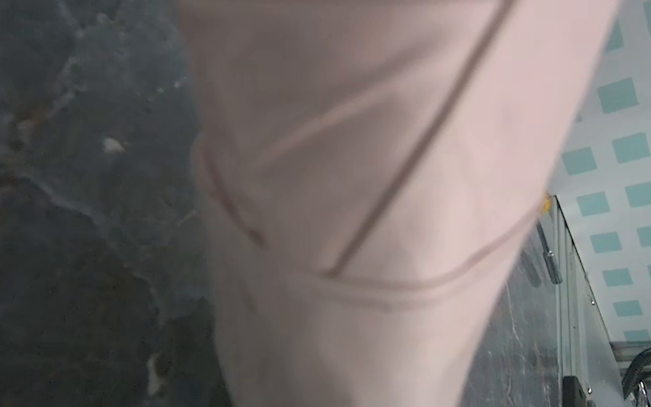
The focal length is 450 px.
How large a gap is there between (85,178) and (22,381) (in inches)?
1.45

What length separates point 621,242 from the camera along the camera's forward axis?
1.715ft

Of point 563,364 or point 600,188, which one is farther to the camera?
point 600,188

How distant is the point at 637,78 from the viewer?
411 mm

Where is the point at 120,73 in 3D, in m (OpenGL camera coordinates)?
(-0.047, 0.028, -0.106)

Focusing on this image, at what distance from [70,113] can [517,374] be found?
0.917 feet

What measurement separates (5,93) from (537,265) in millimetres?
389

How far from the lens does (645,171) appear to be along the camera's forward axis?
18.17 inches

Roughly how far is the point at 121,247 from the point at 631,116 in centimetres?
49.5

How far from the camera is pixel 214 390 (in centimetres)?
10.6

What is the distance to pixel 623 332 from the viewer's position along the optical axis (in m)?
0.610

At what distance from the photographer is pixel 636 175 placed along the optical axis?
1.536 ft

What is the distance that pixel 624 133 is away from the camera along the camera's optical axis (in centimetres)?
44.6

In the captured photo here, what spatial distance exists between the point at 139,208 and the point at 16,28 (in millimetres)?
39

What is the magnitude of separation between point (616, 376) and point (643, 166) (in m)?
0.290

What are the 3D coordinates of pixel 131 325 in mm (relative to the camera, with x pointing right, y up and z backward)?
(-40, -24, -94)

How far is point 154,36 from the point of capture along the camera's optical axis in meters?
0.115

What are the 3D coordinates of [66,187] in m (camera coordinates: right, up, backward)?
(-0.050, 0.003, -0.090)

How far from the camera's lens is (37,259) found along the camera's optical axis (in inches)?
3.29
